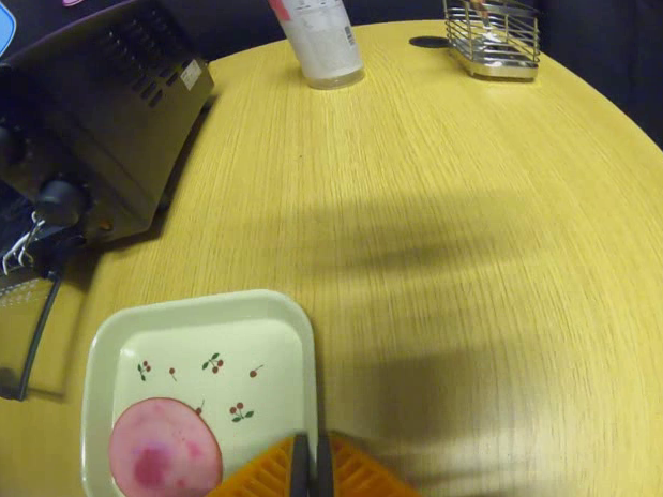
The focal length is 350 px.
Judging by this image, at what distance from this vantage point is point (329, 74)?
304 mm

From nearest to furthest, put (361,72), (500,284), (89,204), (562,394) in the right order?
(562,394) → (500,284) → (89,204) → (361,72)

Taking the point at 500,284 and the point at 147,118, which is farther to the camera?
the point at 147,118

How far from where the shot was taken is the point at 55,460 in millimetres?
160

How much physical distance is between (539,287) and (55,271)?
331mm

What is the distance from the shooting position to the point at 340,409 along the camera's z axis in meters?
0.150

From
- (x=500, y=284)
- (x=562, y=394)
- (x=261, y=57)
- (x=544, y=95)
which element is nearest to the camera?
(x=562, y=394)

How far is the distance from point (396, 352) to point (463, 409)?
45 millimetres

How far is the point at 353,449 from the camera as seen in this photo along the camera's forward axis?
4.62 inches

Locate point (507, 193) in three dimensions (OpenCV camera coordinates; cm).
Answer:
(10.8, -4.3, 19.7)

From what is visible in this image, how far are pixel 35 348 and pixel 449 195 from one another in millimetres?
308

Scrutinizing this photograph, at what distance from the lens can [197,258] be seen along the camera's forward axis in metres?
0.232

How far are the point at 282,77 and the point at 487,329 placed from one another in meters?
0.372

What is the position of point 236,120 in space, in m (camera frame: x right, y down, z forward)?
(-0.093, -0.154, 0.330)

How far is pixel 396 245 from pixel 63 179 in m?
0.212

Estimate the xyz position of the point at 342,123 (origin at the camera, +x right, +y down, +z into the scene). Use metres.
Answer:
(0.010, -0.120, 0.277)

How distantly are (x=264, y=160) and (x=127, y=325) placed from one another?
0.576ft

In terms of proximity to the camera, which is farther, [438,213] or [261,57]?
[261,57]

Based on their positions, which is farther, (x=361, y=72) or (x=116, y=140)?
(x=361, y=72)

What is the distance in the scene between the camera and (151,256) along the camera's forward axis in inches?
9.74

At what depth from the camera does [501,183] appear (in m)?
0.203

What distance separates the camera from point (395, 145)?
0.802 feet

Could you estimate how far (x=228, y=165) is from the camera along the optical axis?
0.285 metres
